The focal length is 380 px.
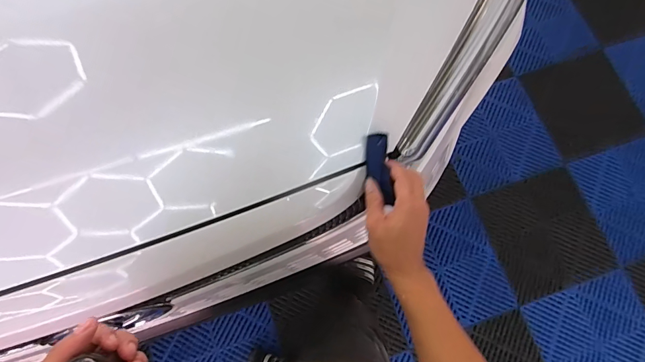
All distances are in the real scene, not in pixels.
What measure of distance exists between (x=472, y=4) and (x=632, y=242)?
1.219 m

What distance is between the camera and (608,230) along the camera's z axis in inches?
51.86

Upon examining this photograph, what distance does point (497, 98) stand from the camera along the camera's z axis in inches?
56.36

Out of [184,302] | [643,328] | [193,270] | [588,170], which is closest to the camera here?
[193,270]

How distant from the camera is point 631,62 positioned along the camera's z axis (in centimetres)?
149.5

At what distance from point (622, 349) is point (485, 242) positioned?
1.725 ft

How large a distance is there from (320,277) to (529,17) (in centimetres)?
132.9

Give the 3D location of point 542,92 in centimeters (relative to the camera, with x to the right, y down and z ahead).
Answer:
(89.4, -36.2, 154.1)

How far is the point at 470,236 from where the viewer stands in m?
1.329

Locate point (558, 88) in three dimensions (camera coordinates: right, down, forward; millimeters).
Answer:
(937, -367, 1507)

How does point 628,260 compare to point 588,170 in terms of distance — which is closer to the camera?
point 628,260

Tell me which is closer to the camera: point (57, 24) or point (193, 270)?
point (193, 270)

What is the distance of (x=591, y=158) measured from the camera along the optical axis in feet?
4.673

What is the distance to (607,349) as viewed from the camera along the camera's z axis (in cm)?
123.4

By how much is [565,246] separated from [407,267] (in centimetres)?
117.8

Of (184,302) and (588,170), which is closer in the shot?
(184,302)

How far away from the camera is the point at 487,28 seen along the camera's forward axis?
21.93 inches

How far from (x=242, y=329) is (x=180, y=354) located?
0.210 meters

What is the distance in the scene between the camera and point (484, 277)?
1.286 m

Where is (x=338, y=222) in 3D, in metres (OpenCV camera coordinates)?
(0.021, 0.058, 0.521)

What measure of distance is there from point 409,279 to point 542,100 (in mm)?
1436

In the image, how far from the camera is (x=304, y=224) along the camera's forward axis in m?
0.482

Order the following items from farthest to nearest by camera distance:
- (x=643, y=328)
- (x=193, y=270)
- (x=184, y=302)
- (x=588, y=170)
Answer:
(x=588, y=170) → (x=643, y=328) → (x=184, y=302) → (x=193, y=270)
